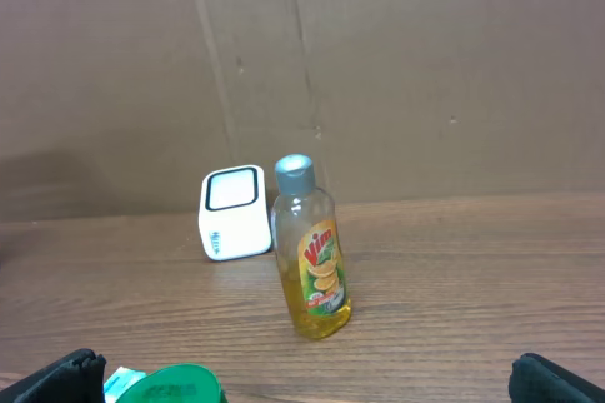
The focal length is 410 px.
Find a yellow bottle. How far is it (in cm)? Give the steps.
Position in the image: (303, 213)
Edges: (275, 252), (338, 241)
Size in the image = √((338 - 275)² + (252 - 241)²) = 64 px
Real size ≈ 5.5 cm
Distance = focal length × real size / size in the image = 410 × 5.5 / 64 = 35.2 cm
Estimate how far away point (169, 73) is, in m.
0.618
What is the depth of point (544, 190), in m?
0.561
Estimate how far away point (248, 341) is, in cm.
38.6
